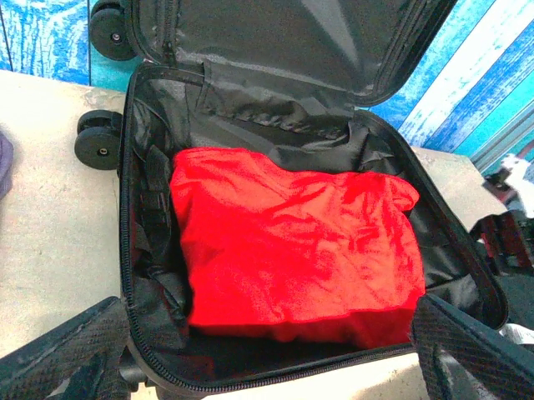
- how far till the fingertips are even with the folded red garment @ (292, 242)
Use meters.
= 0.212
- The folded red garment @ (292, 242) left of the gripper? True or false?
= False
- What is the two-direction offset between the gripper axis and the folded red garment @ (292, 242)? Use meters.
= right 0.023; down 0.119
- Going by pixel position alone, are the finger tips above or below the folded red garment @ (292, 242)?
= Below
